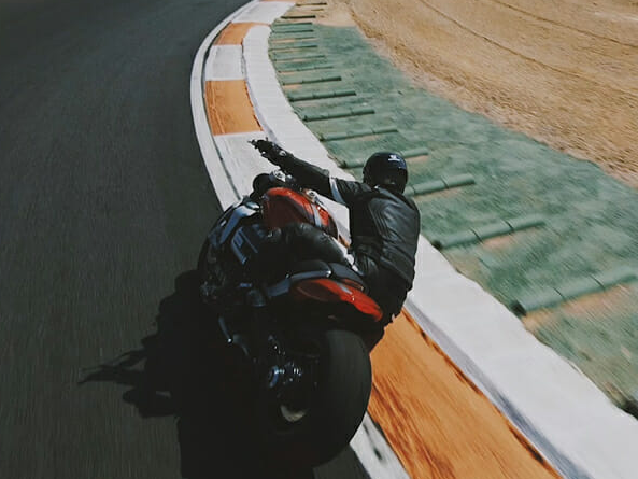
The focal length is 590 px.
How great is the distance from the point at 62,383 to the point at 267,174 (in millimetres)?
1626

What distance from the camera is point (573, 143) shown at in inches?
258

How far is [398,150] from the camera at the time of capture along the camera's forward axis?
244 inches

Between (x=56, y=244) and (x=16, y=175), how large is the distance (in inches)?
61.4

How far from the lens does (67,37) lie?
11.0 metres

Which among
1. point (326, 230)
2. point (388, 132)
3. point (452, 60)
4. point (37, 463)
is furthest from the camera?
point (452, 60)

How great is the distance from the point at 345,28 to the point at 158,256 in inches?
376

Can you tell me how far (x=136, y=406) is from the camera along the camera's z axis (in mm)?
2988

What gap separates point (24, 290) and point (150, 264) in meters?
0.79

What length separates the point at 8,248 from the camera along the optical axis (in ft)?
14.5

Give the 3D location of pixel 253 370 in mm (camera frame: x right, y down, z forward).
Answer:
(-323, 653, 2941)

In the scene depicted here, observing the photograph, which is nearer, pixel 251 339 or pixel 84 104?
pixel 251 339

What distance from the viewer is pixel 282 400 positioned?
2737 mm

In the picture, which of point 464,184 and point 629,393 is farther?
point 464,184

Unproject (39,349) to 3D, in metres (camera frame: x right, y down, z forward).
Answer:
(-1.56, 0.62, 3.38)

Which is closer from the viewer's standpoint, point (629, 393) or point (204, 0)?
point (629, 393)

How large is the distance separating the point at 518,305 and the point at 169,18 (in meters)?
11.6

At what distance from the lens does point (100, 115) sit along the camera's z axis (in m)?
7.21

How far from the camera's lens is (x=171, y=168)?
5801 mm

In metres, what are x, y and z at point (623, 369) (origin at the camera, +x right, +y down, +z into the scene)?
(1.66, 0.71, 3.13)

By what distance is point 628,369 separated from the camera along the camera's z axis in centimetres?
312

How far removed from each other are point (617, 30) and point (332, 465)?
13216 mm

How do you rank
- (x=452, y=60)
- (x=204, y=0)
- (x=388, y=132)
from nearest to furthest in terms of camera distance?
(x=388, y=132) → (x=452, y=60) → (x=204, y=0)
